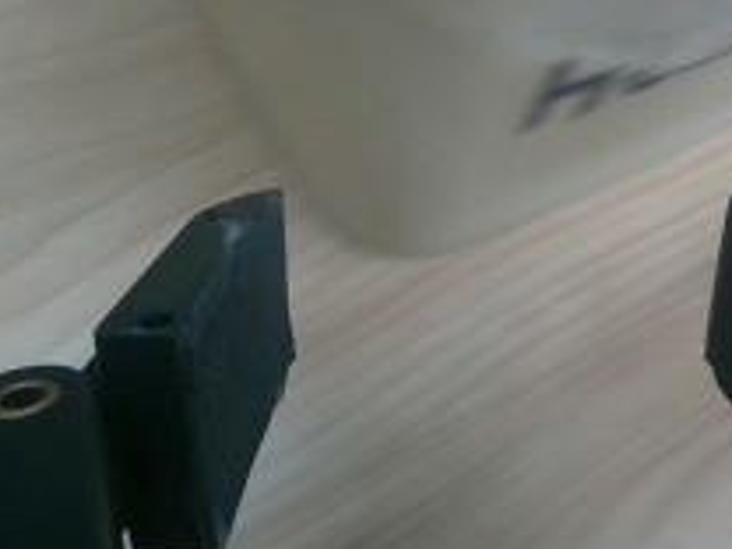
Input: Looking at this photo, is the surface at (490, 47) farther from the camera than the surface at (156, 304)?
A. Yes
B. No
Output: A. Yes
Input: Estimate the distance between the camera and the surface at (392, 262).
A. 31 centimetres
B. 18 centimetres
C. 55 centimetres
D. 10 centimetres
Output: B. 18 centimetres
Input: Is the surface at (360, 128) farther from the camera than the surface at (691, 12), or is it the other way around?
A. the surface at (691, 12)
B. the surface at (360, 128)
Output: B. the surface at (360, 128)
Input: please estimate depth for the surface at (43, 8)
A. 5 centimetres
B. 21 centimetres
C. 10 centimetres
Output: B. 21 centimetres
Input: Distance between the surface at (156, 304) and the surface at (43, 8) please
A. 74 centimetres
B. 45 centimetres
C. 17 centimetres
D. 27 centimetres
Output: C. 17 centimetres
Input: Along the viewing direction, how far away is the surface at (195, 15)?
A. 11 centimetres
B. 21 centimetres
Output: B. 21 centimetres
